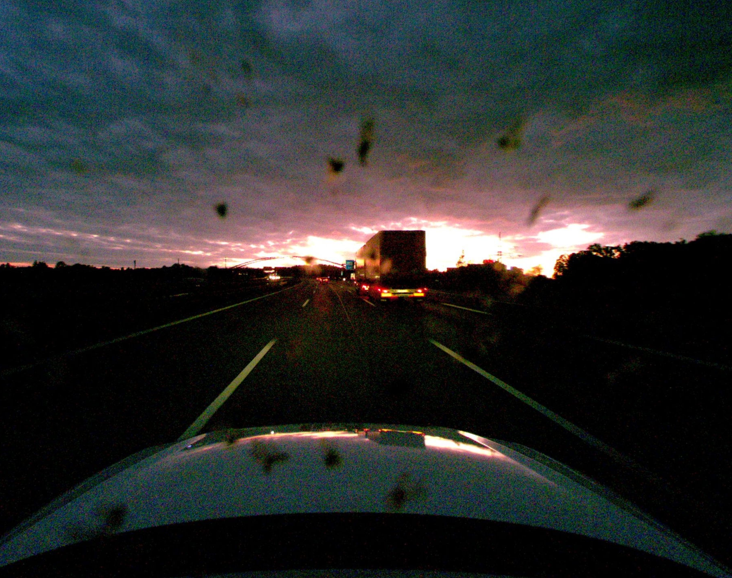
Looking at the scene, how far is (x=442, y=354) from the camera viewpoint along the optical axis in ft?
24.8

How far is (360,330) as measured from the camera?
11023mm

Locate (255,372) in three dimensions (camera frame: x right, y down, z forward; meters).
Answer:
(-1.72, 1.30, 6.05)

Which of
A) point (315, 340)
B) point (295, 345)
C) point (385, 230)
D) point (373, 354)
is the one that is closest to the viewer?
point (373, 354)

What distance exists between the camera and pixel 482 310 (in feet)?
55.6

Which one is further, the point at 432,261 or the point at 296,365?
the point at 432,261

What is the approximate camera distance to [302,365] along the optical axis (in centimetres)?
657

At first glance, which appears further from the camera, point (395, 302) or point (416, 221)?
point (395, 302)

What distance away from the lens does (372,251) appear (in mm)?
24369

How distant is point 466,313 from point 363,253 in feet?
52.5

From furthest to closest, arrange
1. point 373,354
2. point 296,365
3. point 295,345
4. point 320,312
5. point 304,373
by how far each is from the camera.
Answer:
point 320,312, point 295,345, point 373,354, point 296,365, point 304,373

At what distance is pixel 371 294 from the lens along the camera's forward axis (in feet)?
87.3

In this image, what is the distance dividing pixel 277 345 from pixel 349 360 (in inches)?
90.3

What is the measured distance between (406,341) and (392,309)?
8810mm

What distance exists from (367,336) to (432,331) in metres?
1.94

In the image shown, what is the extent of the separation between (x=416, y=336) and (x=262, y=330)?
423 centimetres

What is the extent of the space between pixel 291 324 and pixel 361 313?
402 centimetres

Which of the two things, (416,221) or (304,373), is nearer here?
(304,373)

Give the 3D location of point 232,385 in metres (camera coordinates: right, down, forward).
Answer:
(-1.84, 1.32, 5.34)

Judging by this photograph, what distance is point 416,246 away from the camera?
67.0 feet

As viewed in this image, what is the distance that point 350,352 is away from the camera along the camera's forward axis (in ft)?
25.3

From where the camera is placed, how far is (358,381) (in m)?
5.63

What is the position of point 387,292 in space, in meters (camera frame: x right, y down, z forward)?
(1.07, 0.17, 20.51)
